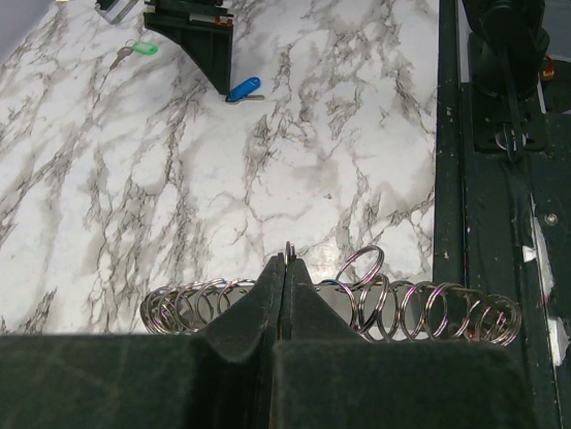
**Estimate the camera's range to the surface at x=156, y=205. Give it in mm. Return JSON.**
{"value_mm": 467}

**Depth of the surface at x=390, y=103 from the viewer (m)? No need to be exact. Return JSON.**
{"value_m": 0.48}

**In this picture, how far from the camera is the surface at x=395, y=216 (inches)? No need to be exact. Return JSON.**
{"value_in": 16}

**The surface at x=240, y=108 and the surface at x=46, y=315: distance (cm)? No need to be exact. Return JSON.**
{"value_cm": 32}

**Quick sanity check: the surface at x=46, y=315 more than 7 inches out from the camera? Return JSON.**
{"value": true}

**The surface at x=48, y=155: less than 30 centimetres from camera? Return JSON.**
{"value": false}

